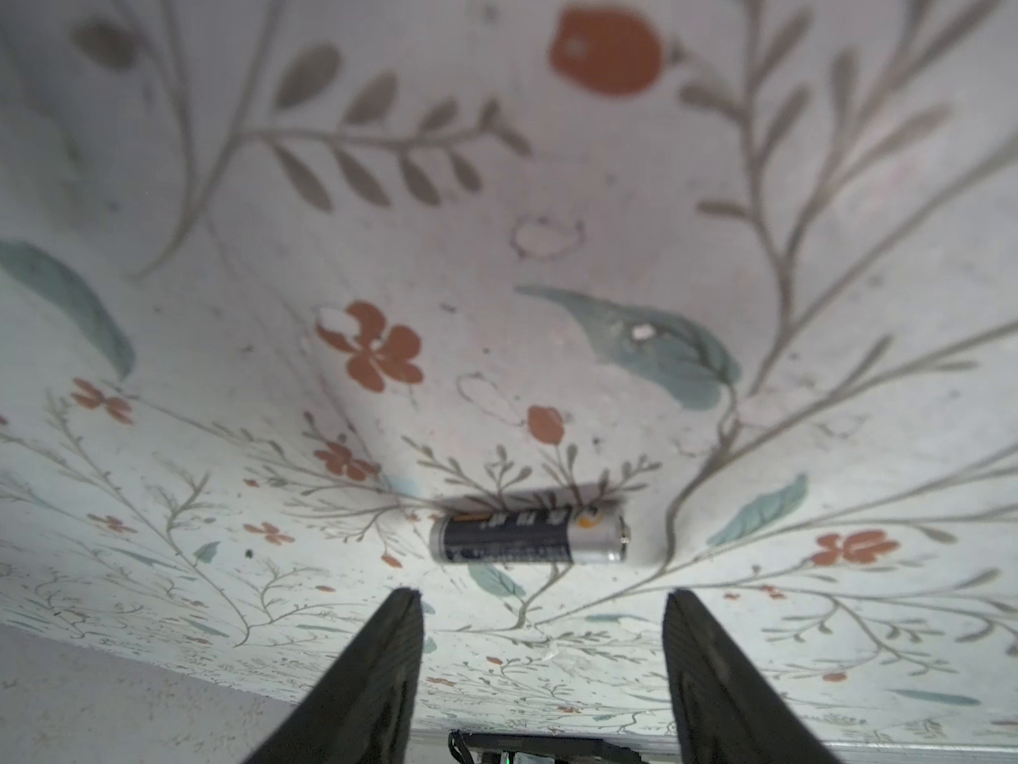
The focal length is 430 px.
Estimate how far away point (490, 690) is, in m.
0.245
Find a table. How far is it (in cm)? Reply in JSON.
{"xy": [532, 195], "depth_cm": 4.5}
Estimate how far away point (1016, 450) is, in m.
0.061
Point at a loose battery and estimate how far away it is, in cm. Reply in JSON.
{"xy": [529, 537], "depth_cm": 8.7}
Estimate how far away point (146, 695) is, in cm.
45.2
